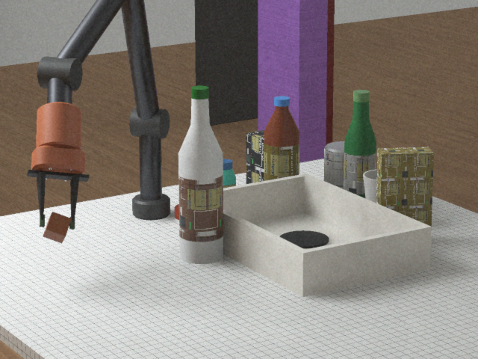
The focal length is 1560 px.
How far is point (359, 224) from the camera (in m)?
2.785
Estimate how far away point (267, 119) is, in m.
4.402
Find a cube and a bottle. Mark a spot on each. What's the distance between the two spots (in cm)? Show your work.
Cube: pixel (57, 227), depth ~ 251.7 cm
Bottle: pixel (201, 187), depth ~ 263.2 cm
Difference across the image ~ 23.9 cm
Depth difference = 263.2 - 251.7 = 11.5 cm
Total distance = sqrt(difference across the image**2 + depth difference**2) = sqrt(23.9**2 + 11.5**2) = 26.5 cm
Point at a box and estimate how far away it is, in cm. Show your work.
Position in the image: (406, 181)
Opposite edges: (404, 215), (405, 147)
Size in the image = sqrt((405 - 404)**2 + (215 - 147)**2) = 68 px
True size ~ 11.9 cm
Depth = focal length * true size / size in the image = 1560 * 11.9 / 68 = 273.0 cm
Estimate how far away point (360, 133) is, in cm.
289.8
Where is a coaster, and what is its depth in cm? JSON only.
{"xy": [306, 238], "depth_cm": 277.7}
